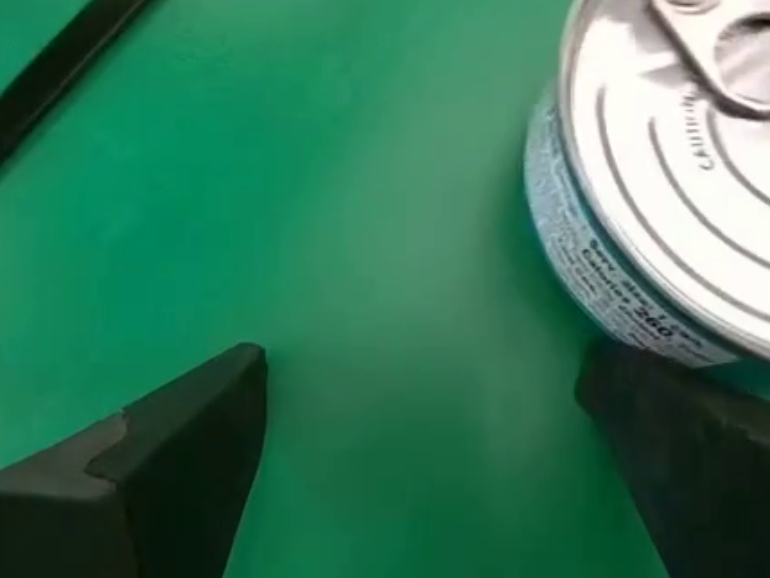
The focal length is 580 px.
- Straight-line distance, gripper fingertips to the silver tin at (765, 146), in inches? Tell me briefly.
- Straight-line range from the fingertips to the silver tin at (765, 146): 2.5 in.
